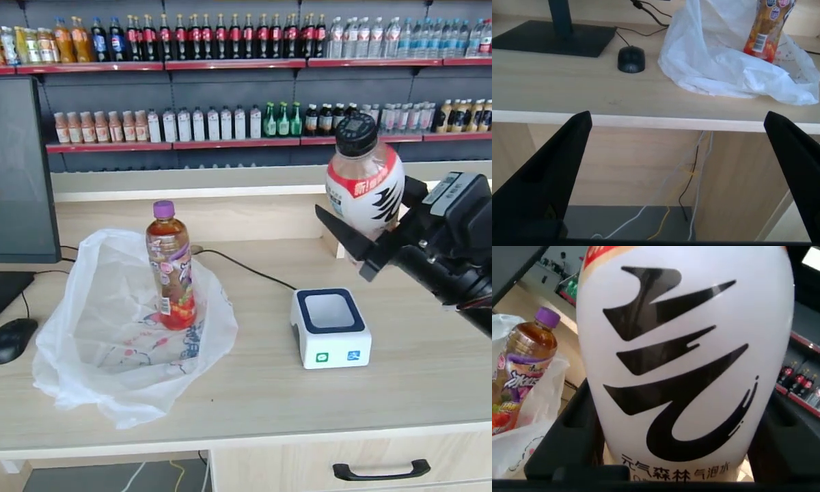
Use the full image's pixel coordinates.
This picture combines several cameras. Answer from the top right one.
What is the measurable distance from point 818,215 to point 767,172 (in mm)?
480

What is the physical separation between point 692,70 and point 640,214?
1.00 meters

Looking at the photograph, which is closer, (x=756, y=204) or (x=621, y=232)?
(x=756, y=204)

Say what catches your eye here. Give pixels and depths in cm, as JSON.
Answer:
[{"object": "tea bottle", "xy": [766, 27], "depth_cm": 42.7}, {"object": "bag", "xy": [732, 65], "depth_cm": 31.6}]

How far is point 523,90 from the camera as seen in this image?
1.119 feet

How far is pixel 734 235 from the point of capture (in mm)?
679

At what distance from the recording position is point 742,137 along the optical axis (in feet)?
2.10

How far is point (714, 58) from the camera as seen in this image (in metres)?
0.34

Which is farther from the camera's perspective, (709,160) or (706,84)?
(709,160)

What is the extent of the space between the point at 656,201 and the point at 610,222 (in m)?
0.26

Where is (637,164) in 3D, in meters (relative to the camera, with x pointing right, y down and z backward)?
(-0.083, 0.198, -1.048)

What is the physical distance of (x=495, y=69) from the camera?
39.0 cm

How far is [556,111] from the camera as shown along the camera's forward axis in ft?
0.98

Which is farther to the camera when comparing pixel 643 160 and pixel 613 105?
pixel 643 160

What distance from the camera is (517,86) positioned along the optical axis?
348 mm

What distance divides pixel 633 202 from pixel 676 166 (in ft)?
1.22

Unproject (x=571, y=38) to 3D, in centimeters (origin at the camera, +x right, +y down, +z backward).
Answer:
(-18.8, -19.0, -51.5)

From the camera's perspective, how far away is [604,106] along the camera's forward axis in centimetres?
31.7
